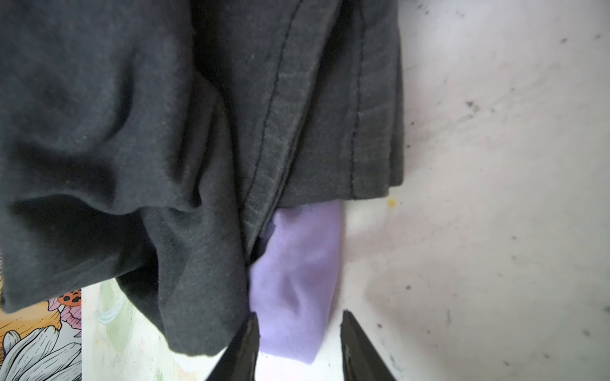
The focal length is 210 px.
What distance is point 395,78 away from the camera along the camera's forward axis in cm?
7.4

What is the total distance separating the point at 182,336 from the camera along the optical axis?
11.5cm

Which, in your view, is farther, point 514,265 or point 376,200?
point 376,200

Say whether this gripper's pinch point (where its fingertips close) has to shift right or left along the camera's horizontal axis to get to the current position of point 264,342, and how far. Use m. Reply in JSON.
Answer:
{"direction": "left", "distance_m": 0.018}

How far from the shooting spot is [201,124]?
80 millimetres

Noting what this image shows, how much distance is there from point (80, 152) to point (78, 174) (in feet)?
0.034

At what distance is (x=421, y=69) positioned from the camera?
9.5 centimetres

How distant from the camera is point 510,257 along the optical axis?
0.076 m

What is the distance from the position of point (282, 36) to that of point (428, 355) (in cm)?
12.9

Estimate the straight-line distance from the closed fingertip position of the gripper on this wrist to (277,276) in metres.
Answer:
0.024

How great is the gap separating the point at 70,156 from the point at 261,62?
0.079 meters

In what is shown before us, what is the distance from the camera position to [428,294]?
90mm

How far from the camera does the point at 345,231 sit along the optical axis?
11.4 cm

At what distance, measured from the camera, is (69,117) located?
0.072 metres

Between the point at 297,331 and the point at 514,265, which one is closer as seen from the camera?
the point at 514,265

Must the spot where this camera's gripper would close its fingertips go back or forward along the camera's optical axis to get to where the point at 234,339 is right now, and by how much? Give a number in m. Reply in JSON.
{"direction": "back", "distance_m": 0.020}

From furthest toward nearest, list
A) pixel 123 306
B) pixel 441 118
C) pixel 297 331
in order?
pixel 123 306
pixel 297 331
pixel 441 118

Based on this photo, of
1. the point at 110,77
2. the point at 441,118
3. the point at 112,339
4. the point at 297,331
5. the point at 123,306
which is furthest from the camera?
the point at 112,339

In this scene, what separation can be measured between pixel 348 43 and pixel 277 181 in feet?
0.188

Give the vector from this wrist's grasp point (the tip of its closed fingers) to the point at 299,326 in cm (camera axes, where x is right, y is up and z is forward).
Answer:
(0.1, -1.1, 1.9)

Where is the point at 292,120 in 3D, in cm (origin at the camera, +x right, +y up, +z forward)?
(-0.2, 2.8, 7.9)

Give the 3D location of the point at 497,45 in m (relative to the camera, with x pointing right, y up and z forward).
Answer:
(0.075, 0.055, 0.081)

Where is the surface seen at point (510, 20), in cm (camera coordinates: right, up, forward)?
(7.8, 6.3, 7.9)

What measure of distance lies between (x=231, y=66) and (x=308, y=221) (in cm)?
7.0

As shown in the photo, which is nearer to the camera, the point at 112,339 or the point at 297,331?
the point at 297,331

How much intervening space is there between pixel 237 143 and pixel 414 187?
8.1 centimetres

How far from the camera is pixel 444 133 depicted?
0.293 feet
